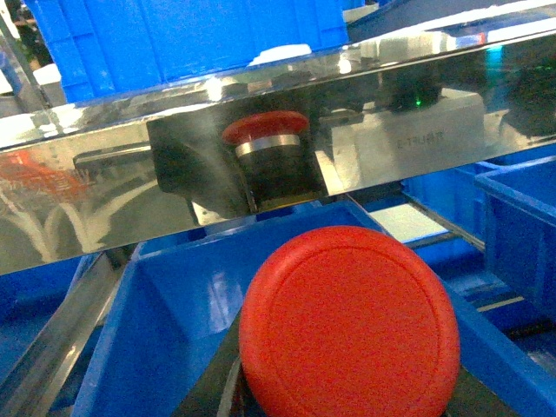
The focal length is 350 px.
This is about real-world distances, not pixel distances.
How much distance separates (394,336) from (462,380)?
0.016m

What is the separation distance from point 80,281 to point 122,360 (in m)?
0.482

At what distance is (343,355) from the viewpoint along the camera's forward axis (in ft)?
0.205

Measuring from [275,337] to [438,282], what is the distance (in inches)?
1.27

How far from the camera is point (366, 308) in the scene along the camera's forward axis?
64 millimetres

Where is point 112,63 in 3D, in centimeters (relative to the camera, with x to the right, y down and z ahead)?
(-22.1, -19.7, 44.9)

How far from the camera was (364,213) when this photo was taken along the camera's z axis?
20.68 inches

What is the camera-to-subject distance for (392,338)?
0.063 m

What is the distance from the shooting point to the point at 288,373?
0.061 m

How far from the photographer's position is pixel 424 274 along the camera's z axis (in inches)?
2.58

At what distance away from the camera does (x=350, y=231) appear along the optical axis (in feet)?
0.217

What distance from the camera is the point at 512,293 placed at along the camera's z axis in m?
0.594

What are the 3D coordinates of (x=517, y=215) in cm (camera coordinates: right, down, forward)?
(33.7, -0.2, 50.1)

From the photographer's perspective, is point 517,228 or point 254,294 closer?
point 254,294

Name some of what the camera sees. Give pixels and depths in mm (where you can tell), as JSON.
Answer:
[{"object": "shiny shelf rail", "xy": [173, 166]}, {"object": "blue bin", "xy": [173, 304], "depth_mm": 557}]

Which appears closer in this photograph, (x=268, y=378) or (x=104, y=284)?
(x=268, y=378)

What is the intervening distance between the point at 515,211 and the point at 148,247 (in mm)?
589

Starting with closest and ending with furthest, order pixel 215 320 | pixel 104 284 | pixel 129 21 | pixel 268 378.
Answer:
pixel 268 378
pixel 129 21
pixel 215 320
pixel 104 284
